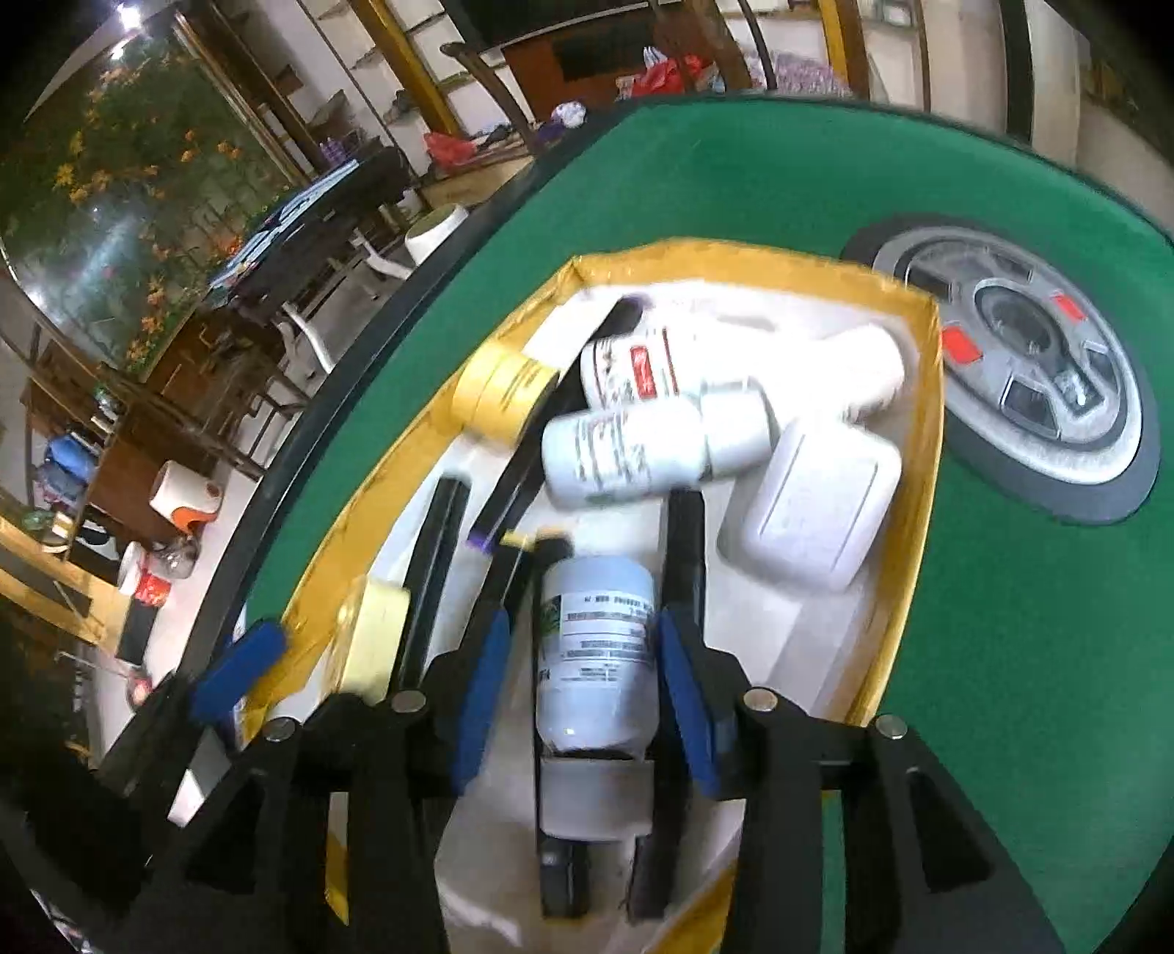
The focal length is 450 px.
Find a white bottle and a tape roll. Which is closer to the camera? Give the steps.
White bottle: at (629, 452), depth ≈ 15.3 cm
Tape roll: at (503, 385), depth ≈ 18.2 cm
Compare the depths: 15.3 < 18.2
Closer: white bottle
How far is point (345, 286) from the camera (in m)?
2.313
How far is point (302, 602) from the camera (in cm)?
17.0
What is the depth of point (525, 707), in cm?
14.9
